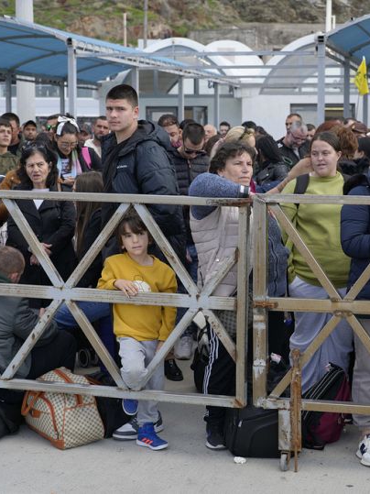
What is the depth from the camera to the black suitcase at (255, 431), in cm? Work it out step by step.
Edge pixels: (225, 431), (278, 431)
True size across the line of sight: about 28.7 cm
Apparent size = 278 - 225 = 53 px
Focal length: about 770 px
Distance from the camera = focal length * true size / apparent size = 770 * 28.7 / 53 = 417.0 cm
